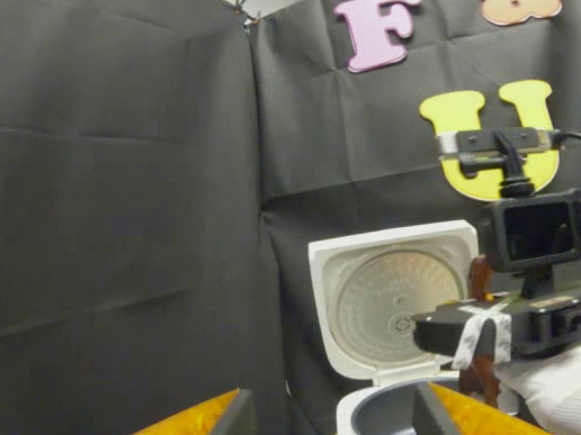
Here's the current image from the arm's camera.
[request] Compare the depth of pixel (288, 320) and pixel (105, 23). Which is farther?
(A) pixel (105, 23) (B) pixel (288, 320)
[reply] (B) pixel (288, 320)
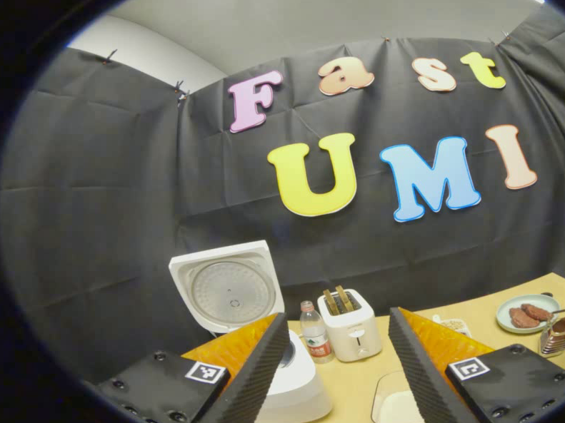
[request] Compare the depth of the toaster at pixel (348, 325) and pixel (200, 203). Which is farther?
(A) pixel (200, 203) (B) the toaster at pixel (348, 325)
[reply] (A) pixel (200, 203)
